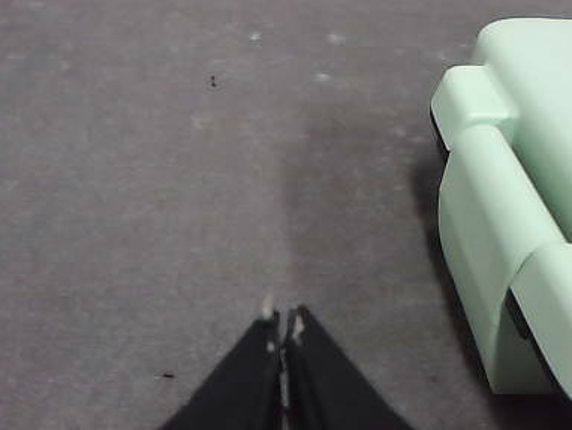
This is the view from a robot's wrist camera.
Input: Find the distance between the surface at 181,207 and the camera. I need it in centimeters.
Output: 34.0 centimetres.
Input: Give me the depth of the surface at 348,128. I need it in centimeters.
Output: 41.1 centimetres.
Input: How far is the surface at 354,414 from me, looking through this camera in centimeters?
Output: 8.6 centimetres.
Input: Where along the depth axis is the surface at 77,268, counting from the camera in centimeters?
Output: 30.1 centimetres.
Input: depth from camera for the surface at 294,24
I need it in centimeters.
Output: 53.8 centimetres.
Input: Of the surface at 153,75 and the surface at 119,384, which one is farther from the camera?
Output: The surface at 153,75.
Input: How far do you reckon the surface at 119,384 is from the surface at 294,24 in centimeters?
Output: 36.2 centimetres.
